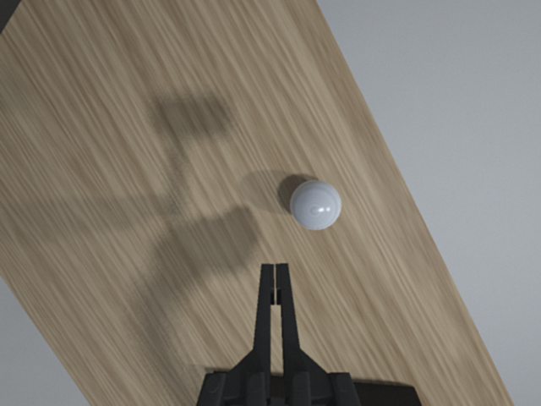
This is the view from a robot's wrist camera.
Give the depth of the ball at (315, 205) relative to the camera. Answer: It's about 5.5 in away.
Give the depth of the surface at (363, 170) relative to the camera. Answer: It's about 6.4 in away.
Give the depth of the surface at (260, 115) relative to the camera. Answer: It's about 6.8 in away.
Give the depth of the surface at (221, 251) relative to the camera. Answer: It's about 8.4 in away.
Give the depth of the surface at (509, 173) relative to the camera. Answer: It's about 30.8 in away.
Give the depth of the surface at (396, 103) relative to the camera. Answer: It's about 32.2 in away.
Say the depth of the surface at (340, 53). Answer: 5.9 in, roughly.
Could you estimate how far the surface at (349, 355) is from the camera? Answer: I'd estimate 8.0 in.
